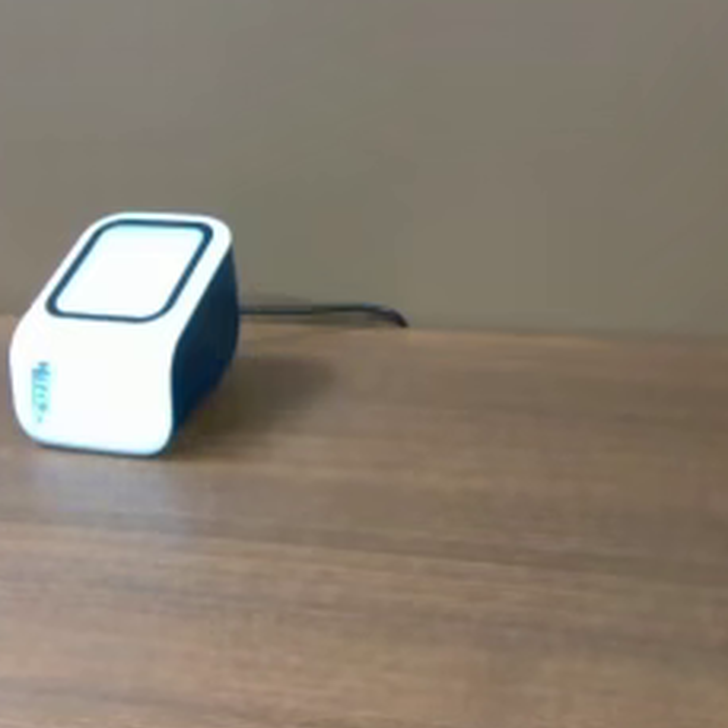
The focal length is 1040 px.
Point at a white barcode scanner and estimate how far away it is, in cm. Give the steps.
Location: (128, 329)
Edges: (14, 333), (236, 333)
Span in the image = 236 - 14 = 222 px
True span: about 11.2 cm
Distance from the camera = focal length * true span / span in the image = 1040 * 11.2 / 222 = 52.5 cm
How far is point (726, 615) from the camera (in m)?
0.386
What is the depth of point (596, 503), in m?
0.458
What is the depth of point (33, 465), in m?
0.510
